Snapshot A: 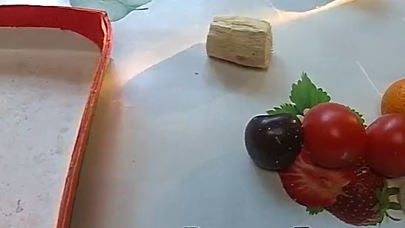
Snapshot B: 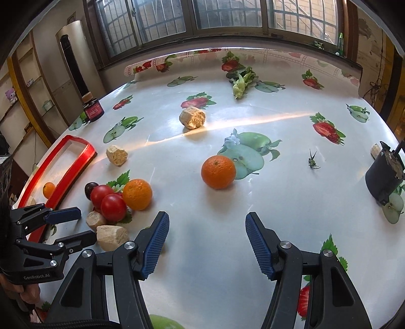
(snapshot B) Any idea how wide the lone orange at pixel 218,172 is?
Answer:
approx. 37 millimetres
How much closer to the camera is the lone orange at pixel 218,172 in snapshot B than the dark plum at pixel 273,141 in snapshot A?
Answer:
29 millimetres
